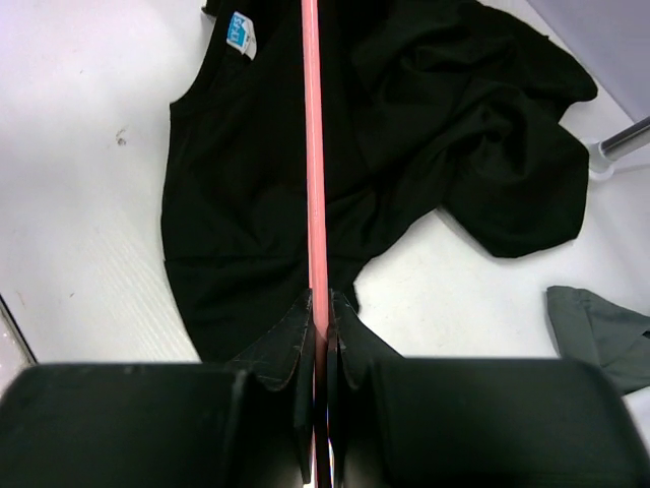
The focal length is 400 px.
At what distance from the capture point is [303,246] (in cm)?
36.1

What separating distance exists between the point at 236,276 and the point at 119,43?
10.62 inches

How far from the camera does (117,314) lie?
1.046 ft

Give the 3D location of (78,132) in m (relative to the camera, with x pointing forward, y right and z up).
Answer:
(0.360, -0.221, 0.100)

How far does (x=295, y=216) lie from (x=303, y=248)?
0.109 ft

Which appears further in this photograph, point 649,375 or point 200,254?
point 649,375

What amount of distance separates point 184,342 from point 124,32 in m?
0.319

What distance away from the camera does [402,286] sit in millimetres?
379

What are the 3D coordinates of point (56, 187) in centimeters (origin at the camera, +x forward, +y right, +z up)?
(34.1, -22.8, 4.7)

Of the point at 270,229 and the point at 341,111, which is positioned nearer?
the point at 270,229

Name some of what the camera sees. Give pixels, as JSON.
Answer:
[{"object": "thin pink wire hanger", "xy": [312, 153]}]

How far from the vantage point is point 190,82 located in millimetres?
400

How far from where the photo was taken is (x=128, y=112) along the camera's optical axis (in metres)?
0.377

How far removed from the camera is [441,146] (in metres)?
0.389

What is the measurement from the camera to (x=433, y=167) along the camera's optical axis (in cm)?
38.8

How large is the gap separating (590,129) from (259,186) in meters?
0.428

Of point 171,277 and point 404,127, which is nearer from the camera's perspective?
point 171,277

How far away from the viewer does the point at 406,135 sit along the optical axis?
386mm
